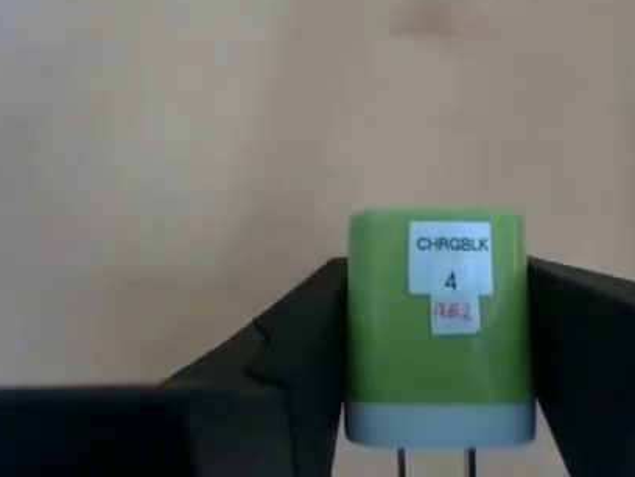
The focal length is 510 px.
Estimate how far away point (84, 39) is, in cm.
15.9
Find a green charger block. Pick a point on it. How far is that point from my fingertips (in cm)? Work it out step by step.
Where the fingertips would meet: at (435, 278), depth ≈ 10.9 cm
Green charger block: at (439, 349), depth ≈ 8.3 cm
Forward = object depth − fingertip depth = 8.3 − 10.9 = -2.6 cm
Right of the fingertips ≈ -0.2 cm
Down from the fingertips ≈ 0.7 cm
Straight-line distance = √(forward² + right² + down²) = √((-2.6)² + (-0.2)² + 0.7²) = 2.7 cm
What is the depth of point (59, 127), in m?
0.155
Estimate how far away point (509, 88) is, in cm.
18.9
